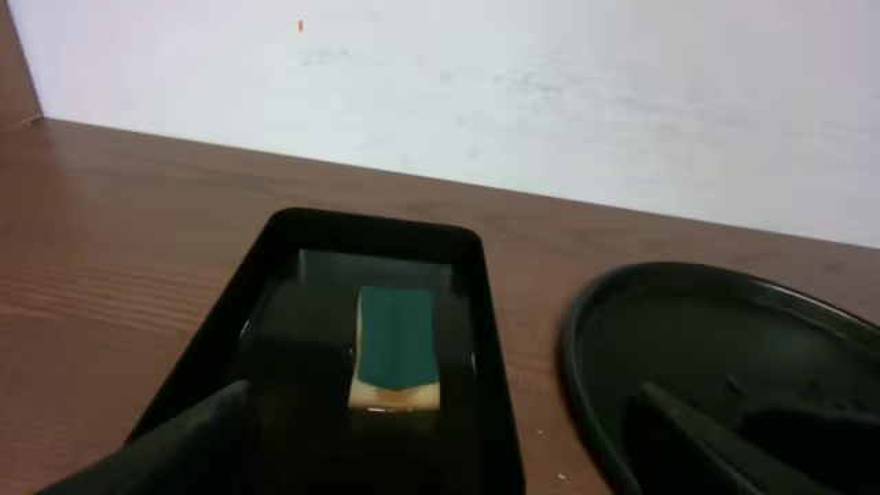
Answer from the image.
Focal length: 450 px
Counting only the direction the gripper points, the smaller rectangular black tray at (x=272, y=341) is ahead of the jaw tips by 18 centimeters.
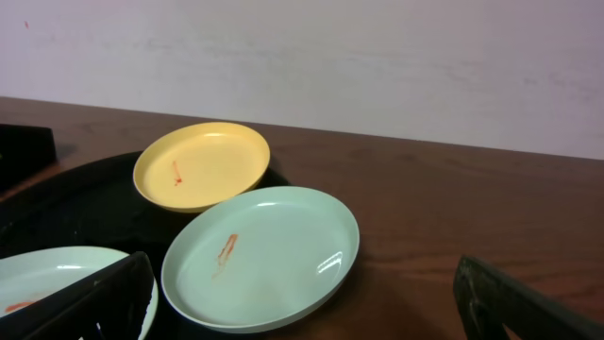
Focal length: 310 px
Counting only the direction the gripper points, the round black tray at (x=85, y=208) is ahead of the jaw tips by 25 centimeters.
